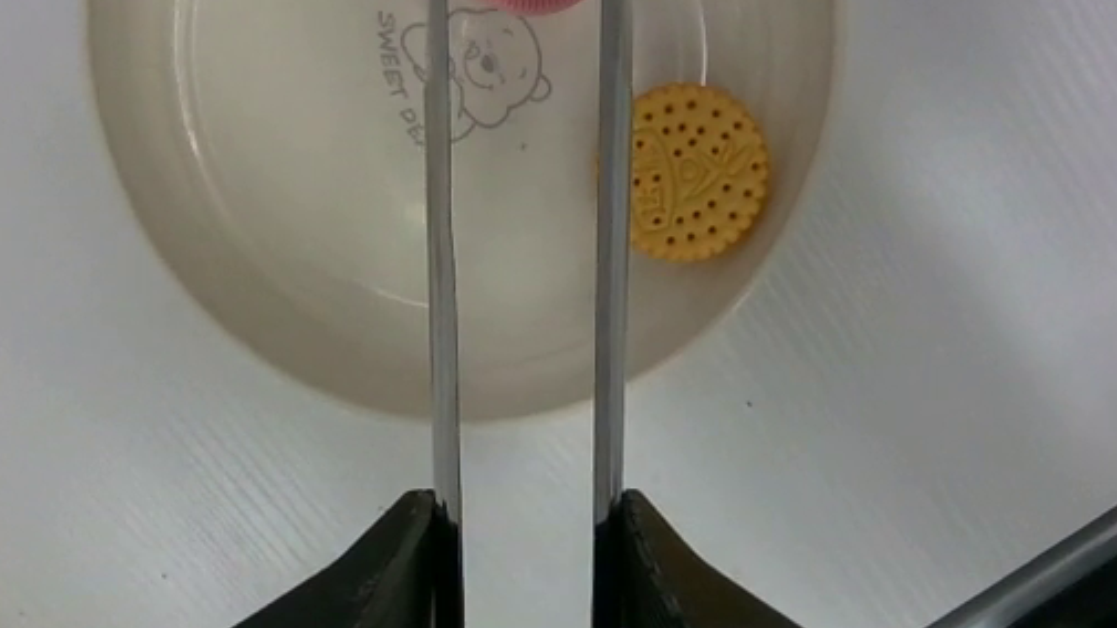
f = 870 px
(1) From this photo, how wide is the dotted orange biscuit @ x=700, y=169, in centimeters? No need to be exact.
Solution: 4 cm
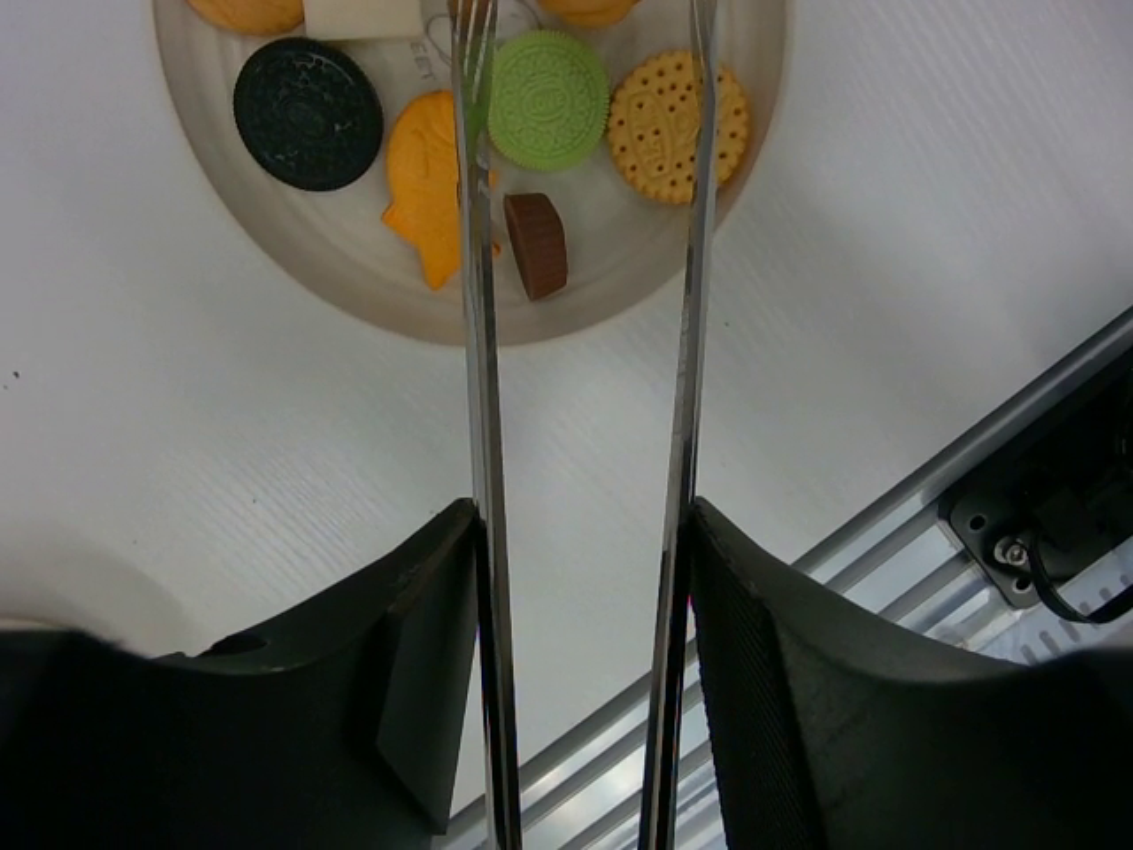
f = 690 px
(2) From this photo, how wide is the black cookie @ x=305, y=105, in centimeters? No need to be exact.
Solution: 4 cm
